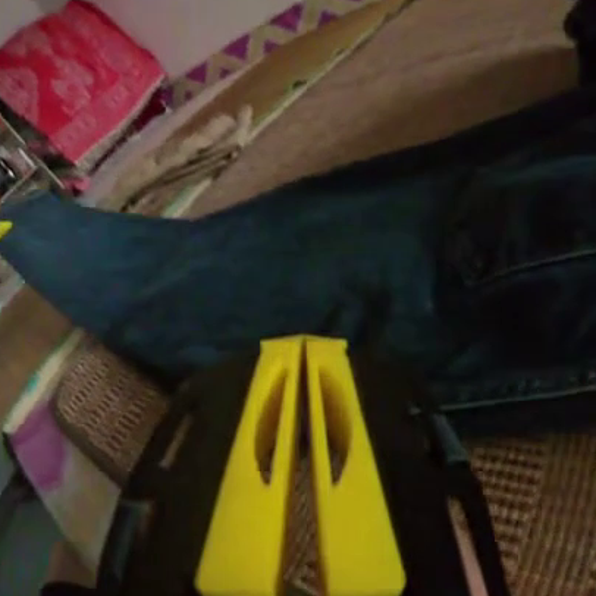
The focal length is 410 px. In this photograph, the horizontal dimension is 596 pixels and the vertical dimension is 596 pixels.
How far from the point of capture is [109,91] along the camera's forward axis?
7.791ft

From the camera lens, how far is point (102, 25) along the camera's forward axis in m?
2.303

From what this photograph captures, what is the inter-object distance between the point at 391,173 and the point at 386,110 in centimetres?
22.4

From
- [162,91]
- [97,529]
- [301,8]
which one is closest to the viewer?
[97,529]

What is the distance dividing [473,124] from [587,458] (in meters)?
0.369

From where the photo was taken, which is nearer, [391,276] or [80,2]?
[391,276]

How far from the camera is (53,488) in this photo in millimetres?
367

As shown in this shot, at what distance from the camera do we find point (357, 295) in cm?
30.3

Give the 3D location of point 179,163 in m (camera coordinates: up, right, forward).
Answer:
(0.273, -0.238, 0.804)

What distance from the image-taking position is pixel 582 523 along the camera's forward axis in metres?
0.131

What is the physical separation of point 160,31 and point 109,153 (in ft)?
2.817

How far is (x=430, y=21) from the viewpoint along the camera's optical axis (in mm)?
883

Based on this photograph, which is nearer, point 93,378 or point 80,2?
point 93,378

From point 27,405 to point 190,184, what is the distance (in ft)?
1.619

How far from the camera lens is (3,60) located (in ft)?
6.619

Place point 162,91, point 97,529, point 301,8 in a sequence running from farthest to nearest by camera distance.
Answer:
point 162,91 → point 301,8 → point 97,529

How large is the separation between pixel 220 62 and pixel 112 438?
100.34 inches

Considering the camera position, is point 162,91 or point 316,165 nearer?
point 316,165

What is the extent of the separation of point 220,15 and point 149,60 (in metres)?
0.696

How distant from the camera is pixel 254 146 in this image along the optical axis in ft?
2.499

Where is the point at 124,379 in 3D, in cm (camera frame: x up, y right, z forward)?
(-8.8, -19.5, 43.6)

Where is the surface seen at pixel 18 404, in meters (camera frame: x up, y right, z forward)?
(-0.155, -0.436, 0.548)

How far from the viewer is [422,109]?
499mm
